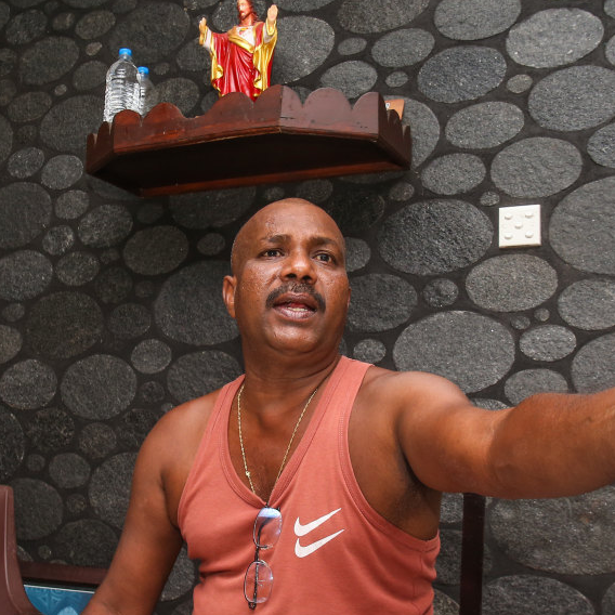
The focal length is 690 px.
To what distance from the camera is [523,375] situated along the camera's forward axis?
173 centimetres

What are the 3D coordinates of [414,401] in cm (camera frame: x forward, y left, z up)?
(110, -17, -15)

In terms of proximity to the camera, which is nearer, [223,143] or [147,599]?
[147,599]

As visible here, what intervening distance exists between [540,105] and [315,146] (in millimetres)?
612

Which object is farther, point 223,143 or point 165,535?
point 223,143

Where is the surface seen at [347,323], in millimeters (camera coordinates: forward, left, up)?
(1952, -111, -44)

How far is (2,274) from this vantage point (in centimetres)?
244

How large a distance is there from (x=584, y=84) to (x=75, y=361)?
1723 millimetres

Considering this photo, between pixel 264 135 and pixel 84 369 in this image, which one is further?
pixel 84 369

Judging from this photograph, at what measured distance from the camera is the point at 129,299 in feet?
7.31

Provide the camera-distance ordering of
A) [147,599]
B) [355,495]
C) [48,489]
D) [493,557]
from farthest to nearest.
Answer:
[48,489]
[493,557]
[147,599]
[355,495]

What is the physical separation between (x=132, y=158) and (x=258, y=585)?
1306 millimetres

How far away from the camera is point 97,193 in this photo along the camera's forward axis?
2367 mm

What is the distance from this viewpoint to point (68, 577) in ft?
6.80

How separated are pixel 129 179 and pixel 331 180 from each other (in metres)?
0.65

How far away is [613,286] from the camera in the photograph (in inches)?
66.4

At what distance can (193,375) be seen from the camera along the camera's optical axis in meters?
2.09

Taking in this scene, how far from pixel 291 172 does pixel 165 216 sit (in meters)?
0.46

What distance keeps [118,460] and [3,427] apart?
483 millimetres

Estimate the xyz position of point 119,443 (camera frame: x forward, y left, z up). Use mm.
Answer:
(2133, 578, -418)

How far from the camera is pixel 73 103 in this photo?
98.3 inches

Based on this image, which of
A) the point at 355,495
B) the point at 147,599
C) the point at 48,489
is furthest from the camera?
the point at 48,489

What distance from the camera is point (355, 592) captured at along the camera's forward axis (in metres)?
1.11
